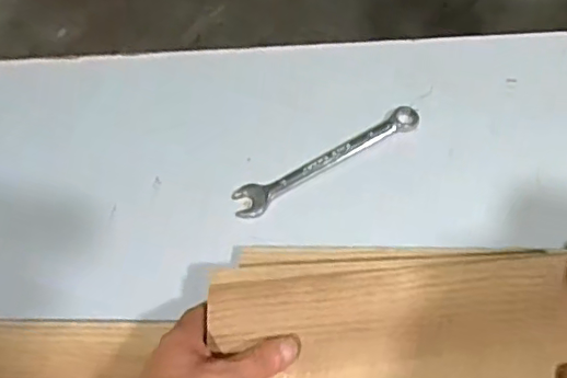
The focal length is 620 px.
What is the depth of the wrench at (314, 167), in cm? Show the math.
Opposite edges: (237, 210), (420, 118)
Actual size across the line of sight ≈ 19.6 cm
Size in pixels = √((420 − 237)² + (210 − 118)²) = 205 px
Depth = focal length × actual size / size in pixels = 620 × 19.6 / 205 = 59.3 cm
